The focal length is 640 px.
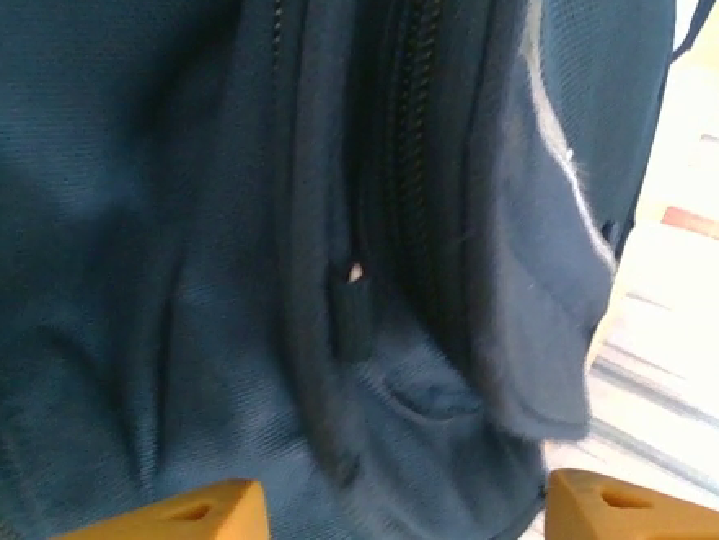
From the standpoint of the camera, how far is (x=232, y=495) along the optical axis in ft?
0.28

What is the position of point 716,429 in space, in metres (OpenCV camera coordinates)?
(0.422, 0.189, 0.728)

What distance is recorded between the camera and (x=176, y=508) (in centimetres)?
8.2

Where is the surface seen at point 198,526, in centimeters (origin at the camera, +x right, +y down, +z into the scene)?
(-1.9, 3.0, 7.6)

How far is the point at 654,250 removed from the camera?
819mm

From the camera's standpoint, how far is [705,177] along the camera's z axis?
0.81m

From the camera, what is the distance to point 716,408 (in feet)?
2.41

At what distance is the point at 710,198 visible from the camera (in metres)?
0.80

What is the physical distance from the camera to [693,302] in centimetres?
78.0

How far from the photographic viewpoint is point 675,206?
82.1 centimetres

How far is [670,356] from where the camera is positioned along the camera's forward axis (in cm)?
77.5

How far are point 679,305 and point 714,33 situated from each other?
12.98 inches

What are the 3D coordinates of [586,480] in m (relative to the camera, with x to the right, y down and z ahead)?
(0.030, 0.028, 0.083)

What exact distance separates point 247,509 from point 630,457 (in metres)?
0.79
